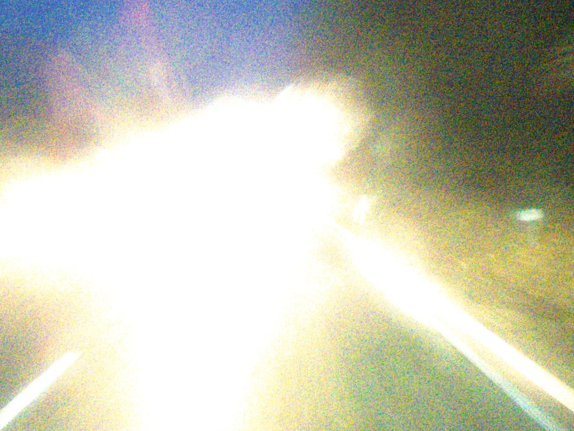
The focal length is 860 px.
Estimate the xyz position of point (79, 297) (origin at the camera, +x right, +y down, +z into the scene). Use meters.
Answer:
(-2.53, 0.95, 10.53)

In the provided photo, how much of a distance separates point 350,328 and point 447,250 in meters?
7.73

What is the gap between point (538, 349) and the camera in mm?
7199

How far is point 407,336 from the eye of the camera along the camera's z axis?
8.29 m

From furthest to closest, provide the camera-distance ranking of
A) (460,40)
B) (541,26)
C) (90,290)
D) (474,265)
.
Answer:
(460,40) > (541,26) > (474,265) > (90,290)

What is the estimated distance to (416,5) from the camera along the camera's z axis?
33.8 meters

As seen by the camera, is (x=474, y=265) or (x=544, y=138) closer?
(x=474, y=265)

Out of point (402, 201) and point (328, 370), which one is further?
point (402, 201)

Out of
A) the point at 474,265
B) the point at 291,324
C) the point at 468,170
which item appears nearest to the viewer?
the point at 291,324

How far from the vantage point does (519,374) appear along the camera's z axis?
6.76 meters

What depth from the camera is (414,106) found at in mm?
38002

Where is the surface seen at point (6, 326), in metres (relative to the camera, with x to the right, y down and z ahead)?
(-2.79, 1.05, 8.64)

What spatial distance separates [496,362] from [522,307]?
247 cm

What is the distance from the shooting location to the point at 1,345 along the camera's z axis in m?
7.56

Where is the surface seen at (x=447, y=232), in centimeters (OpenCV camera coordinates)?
(335, 33, 1789)

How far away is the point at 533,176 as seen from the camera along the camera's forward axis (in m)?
17.1

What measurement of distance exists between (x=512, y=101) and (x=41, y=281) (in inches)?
527

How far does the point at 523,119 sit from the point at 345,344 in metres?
15.1

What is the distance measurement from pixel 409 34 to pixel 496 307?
25.6 metres

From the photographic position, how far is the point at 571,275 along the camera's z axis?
35.1 ft

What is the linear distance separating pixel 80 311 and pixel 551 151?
37.1 ft

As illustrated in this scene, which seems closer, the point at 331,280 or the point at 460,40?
the point at 331,280

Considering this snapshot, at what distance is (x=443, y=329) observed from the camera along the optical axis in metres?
8.67
